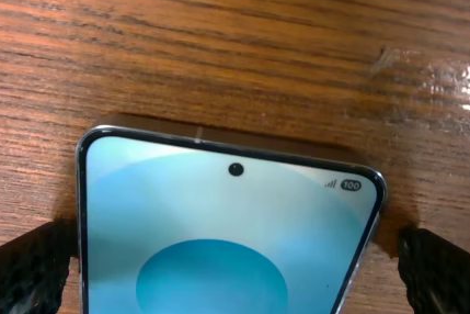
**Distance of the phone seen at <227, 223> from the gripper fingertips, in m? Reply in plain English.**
The fingertips are 0.011 m from the phone seen at <227, 223>.

